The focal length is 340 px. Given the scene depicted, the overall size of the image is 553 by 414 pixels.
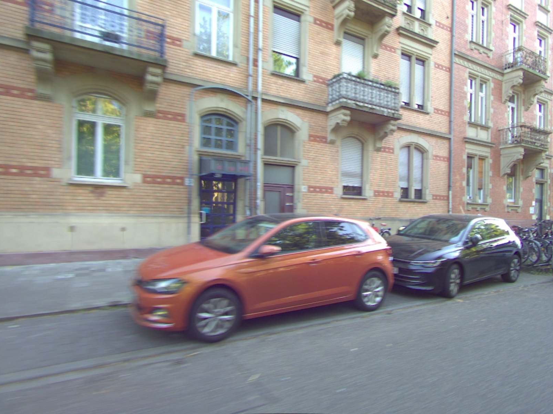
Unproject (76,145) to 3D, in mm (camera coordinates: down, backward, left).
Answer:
(-1498, -8845, 5069)

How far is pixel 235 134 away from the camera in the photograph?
10.3m

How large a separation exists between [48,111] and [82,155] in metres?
1.32

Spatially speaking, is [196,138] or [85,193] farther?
[196,138]

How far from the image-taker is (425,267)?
5923 millimetres

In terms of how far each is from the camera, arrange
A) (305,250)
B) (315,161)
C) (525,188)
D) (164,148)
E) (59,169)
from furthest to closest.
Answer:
(525,188)
(315,161)
(164,148)
(59,169)
(305,250)

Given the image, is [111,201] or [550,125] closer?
[111,201]

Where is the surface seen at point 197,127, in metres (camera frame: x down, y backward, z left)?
(-2.15, -9.72, 2.23)

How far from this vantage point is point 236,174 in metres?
10.0

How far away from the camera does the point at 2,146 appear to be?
753 cm

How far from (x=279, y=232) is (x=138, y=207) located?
5.54 m

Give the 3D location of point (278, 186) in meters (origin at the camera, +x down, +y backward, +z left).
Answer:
(-0.66, -11.06, -0.07)

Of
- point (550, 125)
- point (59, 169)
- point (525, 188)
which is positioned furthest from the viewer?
point (550, 125)

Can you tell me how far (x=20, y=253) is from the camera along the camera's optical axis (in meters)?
7.57

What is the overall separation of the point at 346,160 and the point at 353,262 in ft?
25.8

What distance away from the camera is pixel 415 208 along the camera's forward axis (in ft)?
45.9

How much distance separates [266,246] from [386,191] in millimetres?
9892

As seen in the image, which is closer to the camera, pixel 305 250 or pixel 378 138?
pixel 305 250

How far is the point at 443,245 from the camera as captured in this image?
248 inches

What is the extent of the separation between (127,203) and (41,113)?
102 inches

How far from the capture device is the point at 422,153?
14.3 metres

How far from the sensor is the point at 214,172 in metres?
9.98

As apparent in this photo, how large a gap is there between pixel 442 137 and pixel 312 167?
7.20m
